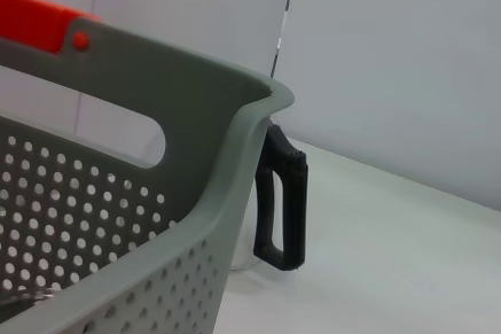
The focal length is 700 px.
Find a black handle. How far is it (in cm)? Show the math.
Position in the image: (282, 160)
Edge pixels: (279, 269), (283, 134)
Apparent size = sqrt((283 - 279)^2 + (269 - 134)^2) = 135 px
Real size ≈ 10.4 cm
Distance = focal length * real size / apparent size = 700 * 10.4 / 135 = 53.9 cm
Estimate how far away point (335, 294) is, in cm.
55.8
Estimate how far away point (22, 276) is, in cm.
38.0
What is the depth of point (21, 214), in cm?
37.2
